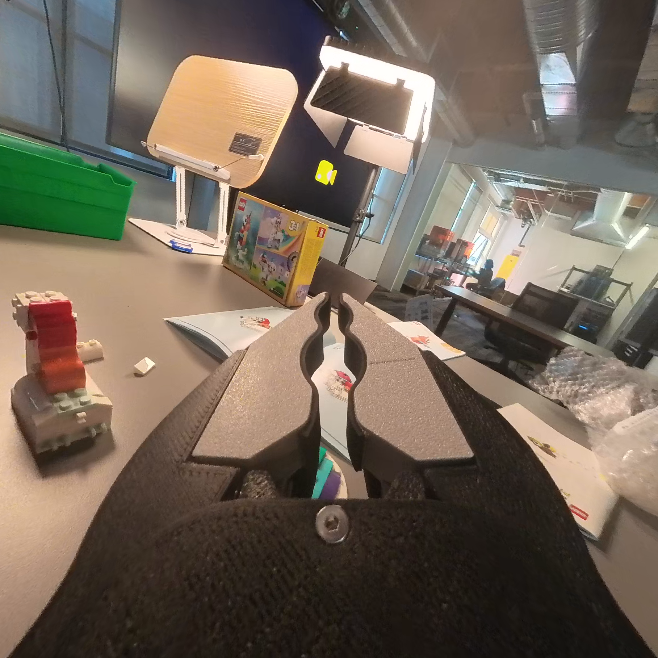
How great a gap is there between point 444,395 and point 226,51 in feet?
5.98

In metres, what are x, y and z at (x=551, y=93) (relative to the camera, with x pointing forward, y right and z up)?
(2.834, 2.245, 2.371)

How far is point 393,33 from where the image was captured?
2.73 m

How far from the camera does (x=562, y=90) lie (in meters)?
2.73

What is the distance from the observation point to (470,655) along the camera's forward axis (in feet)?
0.12

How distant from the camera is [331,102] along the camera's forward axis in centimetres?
50.0

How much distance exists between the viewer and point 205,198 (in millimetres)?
2647

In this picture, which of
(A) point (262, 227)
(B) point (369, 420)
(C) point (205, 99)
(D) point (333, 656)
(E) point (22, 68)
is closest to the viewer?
(D) point (333, 656)

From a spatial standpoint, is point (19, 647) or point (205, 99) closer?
point (19, 647)

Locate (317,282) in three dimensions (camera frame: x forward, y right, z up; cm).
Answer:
(67.5, -2.6, 10.8)

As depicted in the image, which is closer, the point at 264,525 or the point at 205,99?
the point at 264,525

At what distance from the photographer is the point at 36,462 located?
150 mm

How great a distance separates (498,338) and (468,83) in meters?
3.44

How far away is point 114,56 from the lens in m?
1.10

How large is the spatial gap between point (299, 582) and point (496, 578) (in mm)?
30

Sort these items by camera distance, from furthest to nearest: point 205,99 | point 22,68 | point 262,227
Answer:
1. point 22,68
2. point 205,99
3. point 262,227

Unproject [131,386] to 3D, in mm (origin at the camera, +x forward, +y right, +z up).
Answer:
(214, -142, -41)

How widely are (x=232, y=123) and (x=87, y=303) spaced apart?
47.7cm

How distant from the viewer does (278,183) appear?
1810 mm

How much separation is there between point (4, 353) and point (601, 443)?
0.56 meters

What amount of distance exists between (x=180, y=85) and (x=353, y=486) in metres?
0.85

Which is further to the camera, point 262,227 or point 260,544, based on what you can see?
point 262,227

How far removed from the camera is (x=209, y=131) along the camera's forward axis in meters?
0.60
